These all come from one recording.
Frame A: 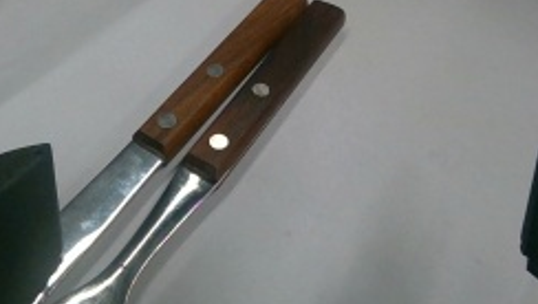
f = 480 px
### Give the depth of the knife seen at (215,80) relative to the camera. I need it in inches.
6.3 in

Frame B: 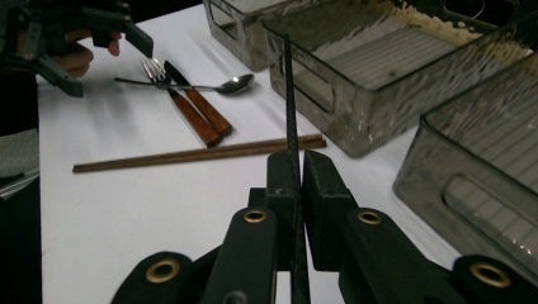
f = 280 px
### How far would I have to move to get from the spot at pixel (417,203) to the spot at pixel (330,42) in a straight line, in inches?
9.1 in

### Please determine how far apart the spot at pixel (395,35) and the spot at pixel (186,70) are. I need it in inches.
11.8 in

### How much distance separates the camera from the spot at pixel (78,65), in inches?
13.3 in

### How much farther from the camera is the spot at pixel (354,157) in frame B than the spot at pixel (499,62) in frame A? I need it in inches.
1.9 in

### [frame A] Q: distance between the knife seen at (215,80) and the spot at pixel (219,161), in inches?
1.3 in

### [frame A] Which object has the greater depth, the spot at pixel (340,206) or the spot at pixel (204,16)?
the spot at pixel (204,16)

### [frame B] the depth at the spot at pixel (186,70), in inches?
15.1 in

